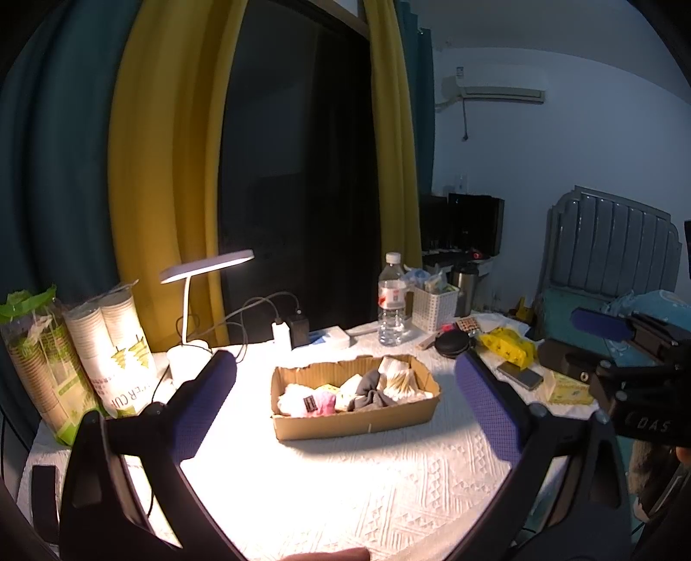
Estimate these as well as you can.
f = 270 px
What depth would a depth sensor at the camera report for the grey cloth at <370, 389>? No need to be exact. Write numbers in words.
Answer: four hundred eighteen millimetres
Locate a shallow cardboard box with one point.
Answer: <354, 420>
